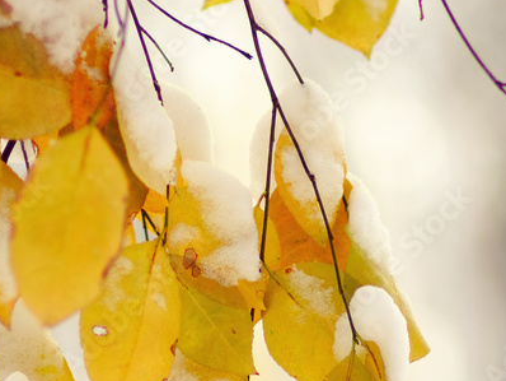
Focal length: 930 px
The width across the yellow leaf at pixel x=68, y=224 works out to 33 millimeters.
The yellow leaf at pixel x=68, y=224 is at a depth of 274 millimeters.
